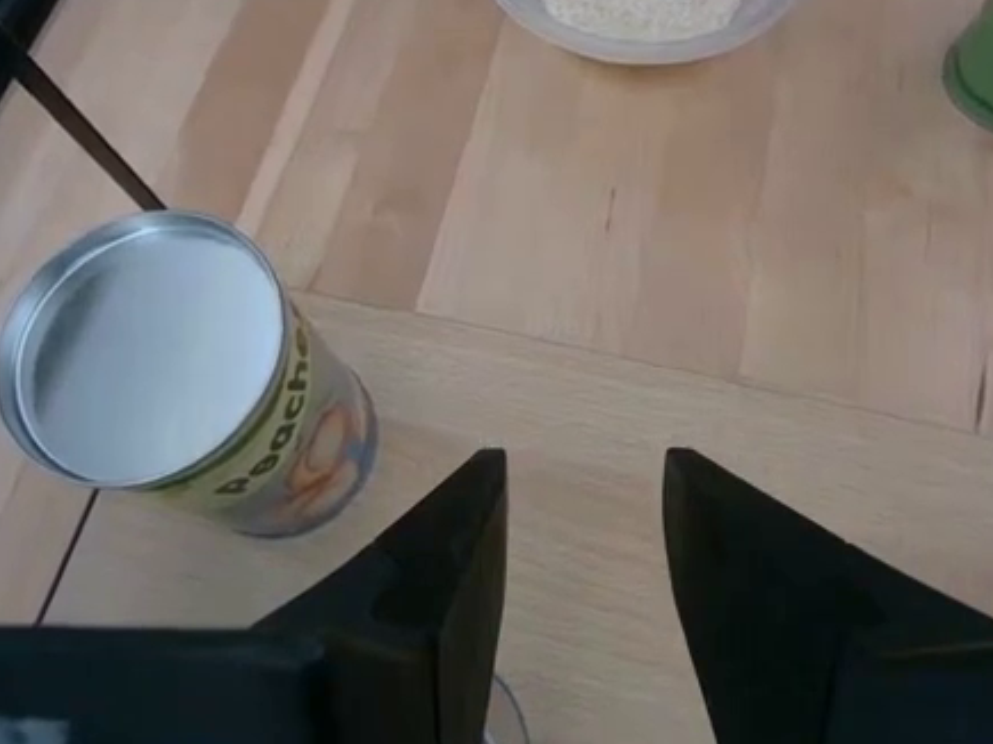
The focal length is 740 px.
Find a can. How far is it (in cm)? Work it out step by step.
Pixel: (179, 395)
Opposite edges: (158, 495), (235, 230)
Size in the image = sqrt((235 - 158)^2 + (495 - 230)^2) = 276 px
True size: about 6.5 cm
Depth = focal length * true size / size in the image = 740 * 6.5 / 276 = 17.4 cm
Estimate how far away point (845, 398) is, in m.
0.30
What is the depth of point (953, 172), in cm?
33.9
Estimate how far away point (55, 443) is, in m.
0.17
